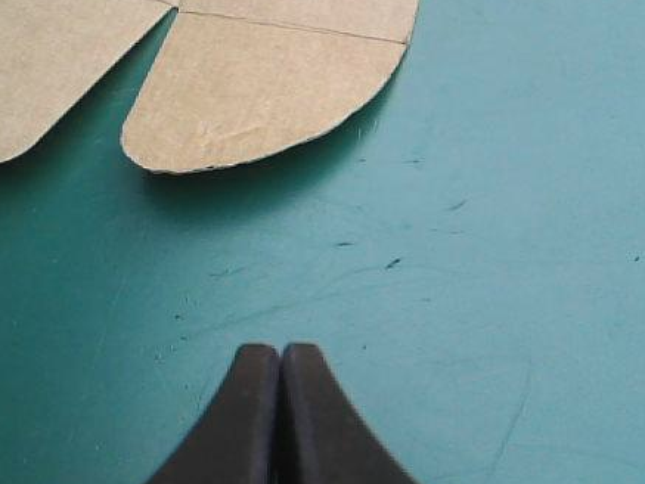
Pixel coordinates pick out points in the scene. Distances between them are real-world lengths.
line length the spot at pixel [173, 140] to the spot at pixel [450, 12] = 12.3 centimeters
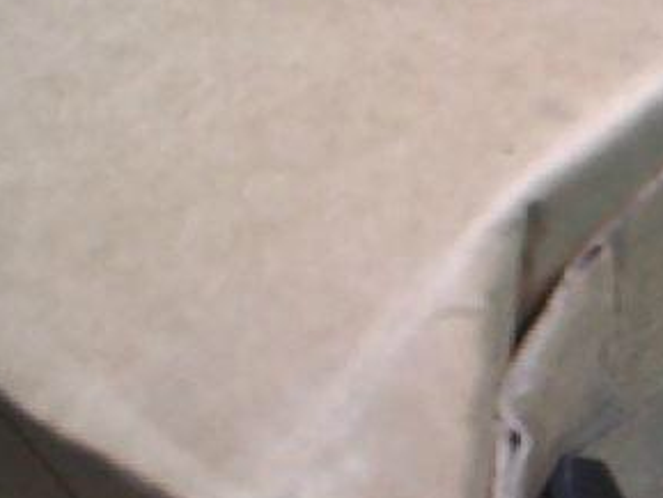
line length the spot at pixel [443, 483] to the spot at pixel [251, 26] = 5.5 centimeters
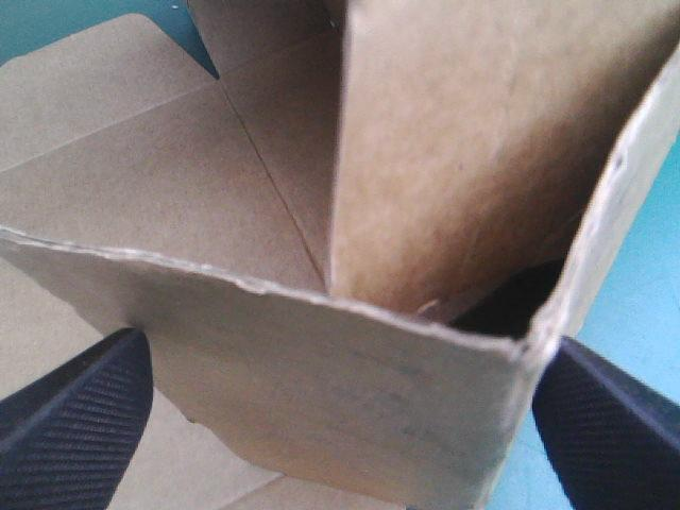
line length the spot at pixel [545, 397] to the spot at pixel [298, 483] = 14.2 centimeters
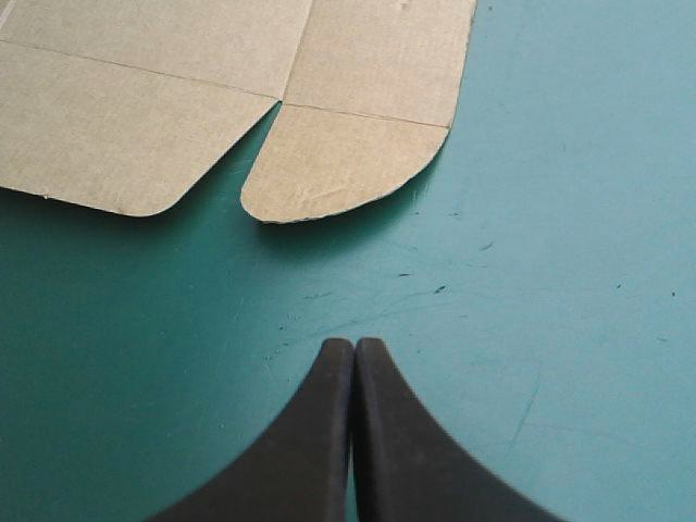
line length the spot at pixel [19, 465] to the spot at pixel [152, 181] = 14.1 centimeters
